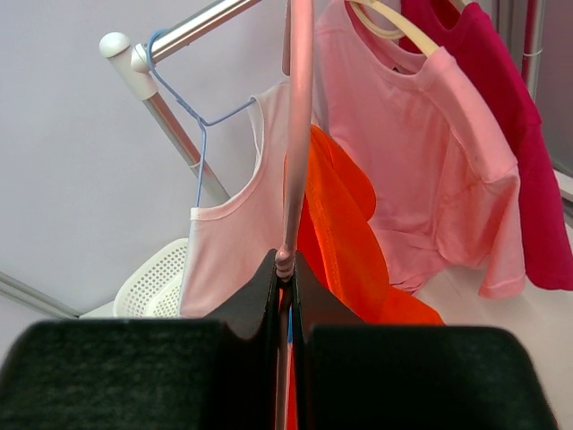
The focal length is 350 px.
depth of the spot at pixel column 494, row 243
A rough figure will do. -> 37 cm
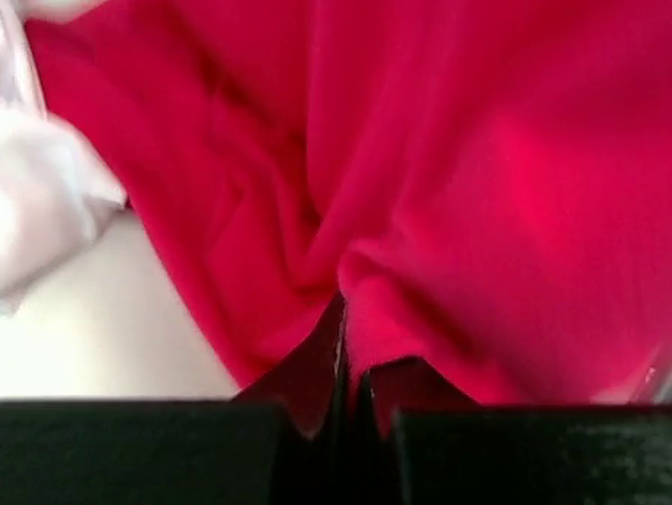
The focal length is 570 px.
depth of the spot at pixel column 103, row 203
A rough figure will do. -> 35 cm
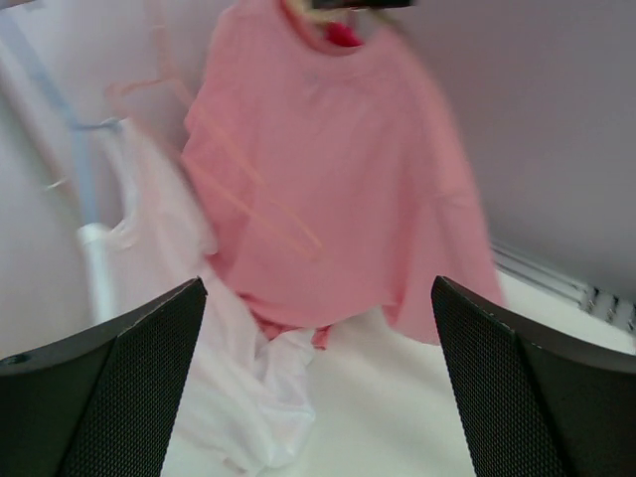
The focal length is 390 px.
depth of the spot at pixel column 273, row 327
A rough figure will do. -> 62 cm
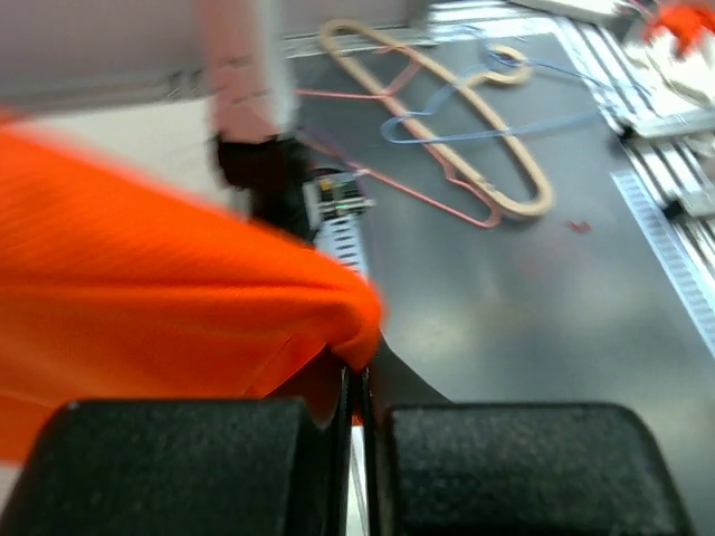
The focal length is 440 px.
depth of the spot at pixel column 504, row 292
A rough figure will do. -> 47 cm
